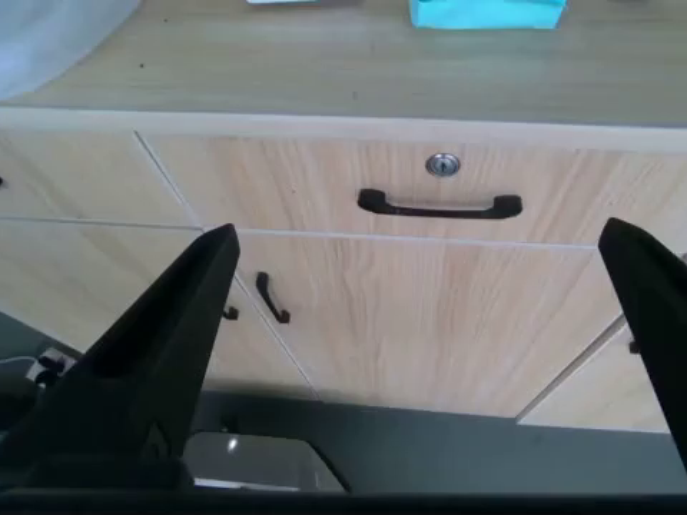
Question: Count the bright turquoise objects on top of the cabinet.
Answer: There is one bright turquoise object on top of the cabinet.

Question: Roughly how much farther back than the surface at <39, 29> is the surface at <514, 271>?
Answer: 10.3 centimetres

Question: How far is the surface at <641, 116> located from the keyhole at <442, 163>?
Answer: 13.1 centimetres

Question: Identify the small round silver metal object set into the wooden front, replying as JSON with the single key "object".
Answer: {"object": "lock"}

Question: Depth of the keyhole at <442, 163> from the viewer?
Answer: 32.3 centimetres

Question: Give me the depth of the surface at <656, 79>.
Answer: 29.7 centimetres

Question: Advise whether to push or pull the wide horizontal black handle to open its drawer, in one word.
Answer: Pull

